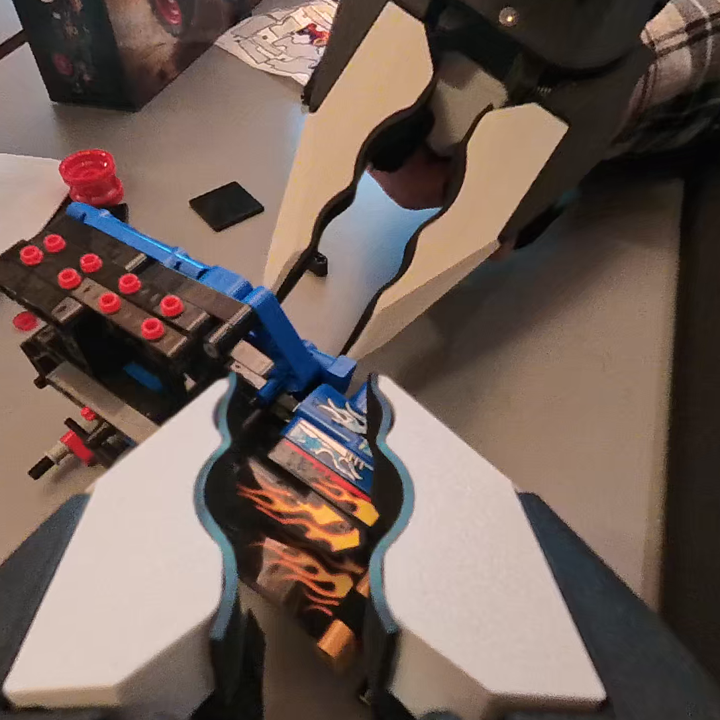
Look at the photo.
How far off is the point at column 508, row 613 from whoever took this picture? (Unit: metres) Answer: Approximately 0.070 metres.
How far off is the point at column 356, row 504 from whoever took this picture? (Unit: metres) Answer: Approximately 0.134 metres.
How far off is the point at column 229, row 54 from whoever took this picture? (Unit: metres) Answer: Approximately 0.447 metres.
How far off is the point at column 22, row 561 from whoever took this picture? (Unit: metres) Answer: Approximately 0.071 metres.
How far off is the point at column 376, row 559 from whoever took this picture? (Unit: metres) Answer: Approximately 0.077 metres.
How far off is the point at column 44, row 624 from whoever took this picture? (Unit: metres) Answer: Approximately 0.061 metres.
